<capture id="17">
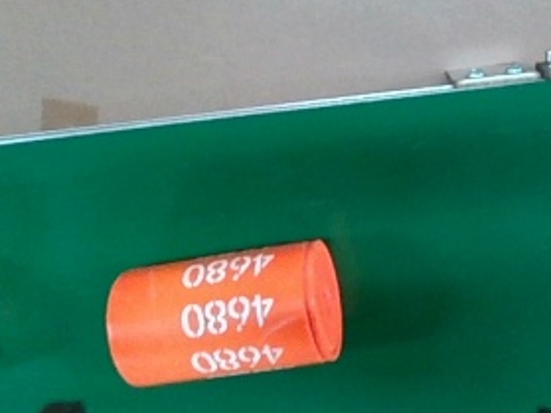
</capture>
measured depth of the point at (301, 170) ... 11.9 in.
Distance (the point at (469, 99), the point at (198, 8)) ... 5.9 in.
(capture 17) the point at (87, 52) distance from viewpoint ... 15.1 in.
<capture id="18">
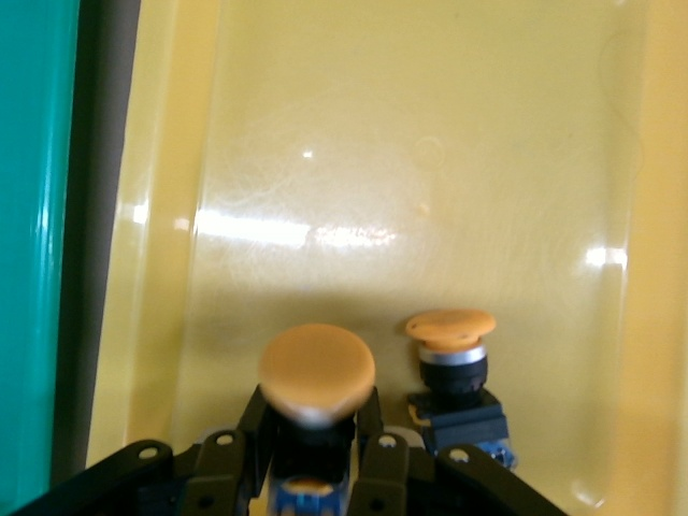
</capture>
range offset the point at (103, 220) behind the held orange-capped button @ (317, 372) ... 2.1 in.
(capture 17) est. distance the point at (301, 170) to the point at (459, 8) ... 4.5 in.
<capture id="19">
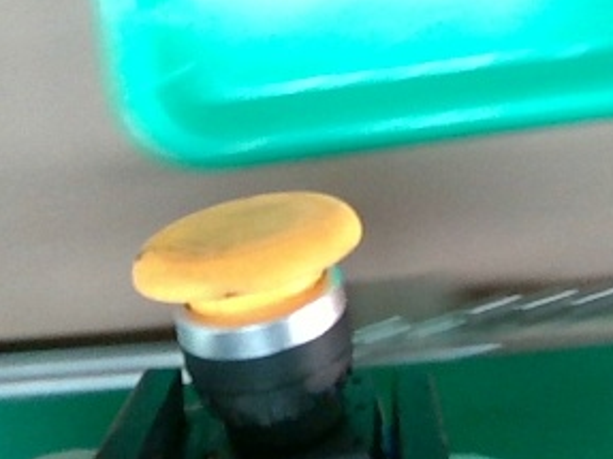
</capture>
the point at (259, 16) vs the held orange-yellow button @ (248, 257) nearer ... The held orange-yellow button @ (248, 257).
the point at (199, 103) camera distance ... 10.7 in.
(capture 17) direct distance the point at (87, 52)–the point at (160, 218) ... 4.5 in.
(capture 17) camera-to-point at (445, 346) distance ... 12.1 in.
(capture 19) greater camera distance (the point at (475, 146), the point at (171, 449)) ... The point at (475, 146).
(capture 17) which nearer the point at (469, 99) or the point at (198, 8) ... The point at (469, 99).
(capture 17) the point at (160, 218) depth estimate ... 12.6 in.
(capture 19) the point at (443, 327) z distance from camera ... 9.2 in.
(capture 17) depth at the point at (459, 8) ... 13.4 in.
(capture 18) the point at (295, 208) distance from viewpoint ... 7.8 in.
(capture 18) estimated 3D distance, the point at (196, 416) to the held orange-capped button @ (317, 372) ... 3.5 in.
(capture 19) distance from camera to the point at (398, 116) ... 10.1 in.
